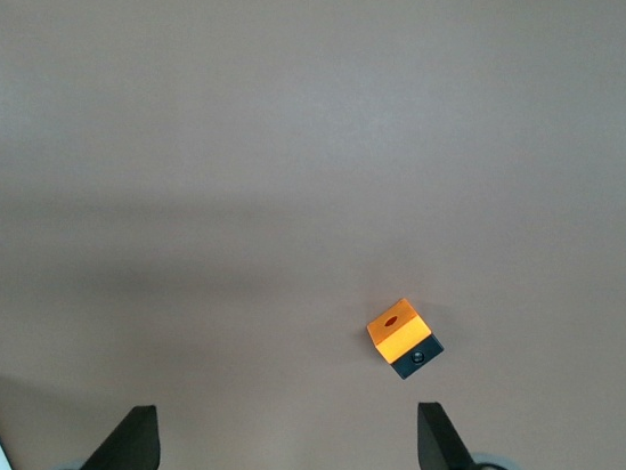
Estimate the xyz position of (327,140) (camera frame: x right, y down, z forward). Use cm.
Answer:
(2.0, -12.6, 59.6)

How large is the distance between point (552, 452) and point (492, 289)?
0.311m

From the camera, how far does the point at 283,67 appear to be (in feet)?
1.894

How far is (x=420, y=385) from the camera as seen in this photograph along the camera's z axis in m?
0.670

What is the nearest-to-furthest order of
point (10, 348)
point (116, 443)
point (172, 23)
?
point (116, 443) → point (172, 23) → point (10, 348)

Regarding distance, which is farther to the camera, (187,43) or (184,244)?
(184,244)

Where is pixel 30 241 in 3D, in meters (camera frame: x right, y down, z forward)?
(-0.388, 0.009, 0.604)

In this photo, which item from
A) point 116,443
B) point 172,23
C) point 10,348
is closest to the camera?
point 116,443

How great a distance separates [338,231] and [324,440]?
0.336 meters

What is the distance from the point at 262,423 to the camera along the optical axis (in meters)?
0.673

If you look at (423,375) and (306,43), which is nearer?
(306,43)

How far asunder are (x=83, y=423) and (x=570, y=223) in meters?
0.782

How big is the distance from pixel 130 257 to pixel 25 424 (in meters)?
0.315

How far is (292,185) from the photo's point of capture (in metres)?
0.605

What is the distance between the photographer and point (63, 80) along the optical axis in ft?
1.869

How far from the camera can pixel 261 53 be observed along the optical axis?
0.573 m

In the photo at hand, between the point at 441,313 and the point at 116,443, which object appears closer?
the point at 116,443

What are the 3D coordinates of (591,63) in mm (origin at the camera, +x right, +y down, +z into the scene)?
(373, -230, 590)

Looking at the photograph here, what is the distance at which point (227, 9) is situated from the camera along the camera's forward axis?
56.2 cm

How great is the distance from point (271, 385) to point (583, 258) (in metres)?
0.499

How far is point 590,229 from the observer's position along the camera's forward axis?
0.633 metres

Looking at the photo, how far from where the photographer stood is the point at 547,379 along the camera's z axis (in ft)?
2.220

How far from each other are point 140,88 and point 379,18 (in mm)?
319
